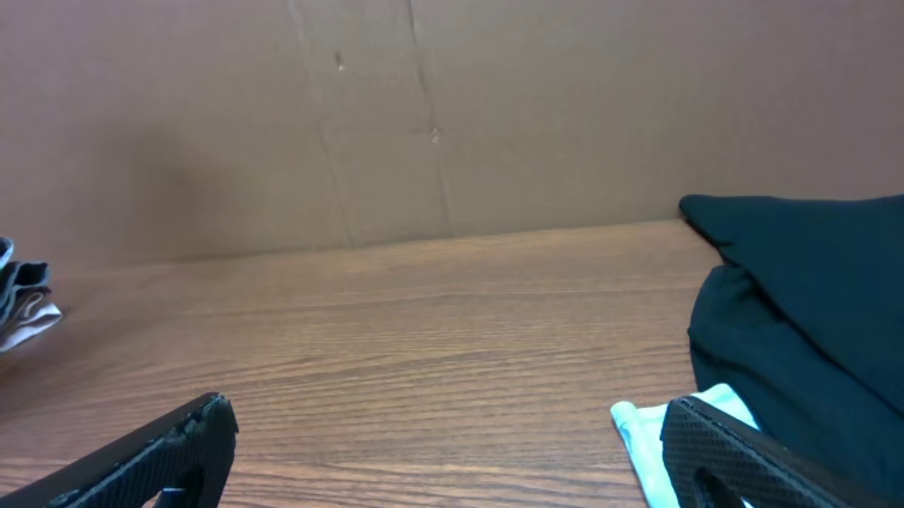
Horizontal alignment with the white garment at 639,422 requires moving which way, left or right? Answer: Right
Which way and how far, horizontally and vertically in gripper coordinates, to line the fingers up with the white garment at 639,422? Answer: 126mm right and 158mm down
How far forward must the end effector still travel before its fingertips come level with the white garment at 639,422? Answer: 158mm
